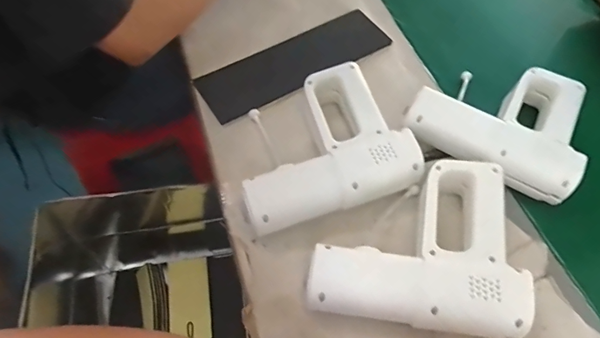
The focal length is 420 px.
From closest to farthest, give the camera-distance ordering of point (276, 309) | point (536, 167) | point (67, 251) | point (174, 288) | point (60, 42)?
1. point (276, 309)
2. point (536, 167)
3. point (60, 42)
4. point (67, 251)
5. point (174, 288)

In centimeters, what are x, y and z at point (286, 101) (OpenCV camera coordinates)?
(-1.9, -9.6, 59.4)

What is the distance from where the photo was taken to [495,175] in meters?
0.471

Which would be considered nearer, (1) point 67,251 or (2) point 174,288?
(1) point 67,251

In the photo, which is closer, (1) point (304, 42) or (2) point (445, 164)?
(2) point (445, 164)

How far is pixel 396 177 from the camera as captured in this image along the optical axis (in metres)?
0.478

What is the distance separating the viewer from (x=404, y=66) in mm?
653

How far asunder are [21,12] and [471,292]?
640mm

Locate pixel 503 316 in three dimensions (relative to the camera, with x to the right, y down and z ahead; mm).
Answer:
(188, 136, 385)

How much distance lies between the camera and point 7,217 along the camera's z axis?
87.0 centimetres

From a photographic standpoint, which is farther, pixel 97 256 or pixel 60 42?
pixel 97 256

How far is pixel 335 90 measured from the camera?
0.575 meters

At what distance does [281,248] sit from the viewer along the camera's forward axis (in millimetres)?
482

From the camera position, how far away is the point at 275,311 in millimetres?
437

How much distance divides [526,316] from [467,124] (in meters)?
0.230

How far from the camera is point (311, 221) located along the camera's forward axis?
0.482m

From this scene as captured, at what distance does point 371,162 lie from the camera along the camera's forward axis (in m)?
0.474

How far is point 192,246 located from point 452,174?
912mm

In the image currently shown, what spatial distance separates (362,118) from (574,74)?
2.079ft

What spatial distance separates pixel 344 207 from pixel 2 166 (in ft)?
2.204

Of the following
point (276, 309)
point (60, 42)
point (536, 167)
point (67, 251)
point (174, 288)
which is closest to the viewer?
point (276, 309)

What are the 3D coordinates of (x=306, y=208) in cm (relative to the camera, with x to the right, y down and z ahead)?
(0.8, 4.5, 47.0)
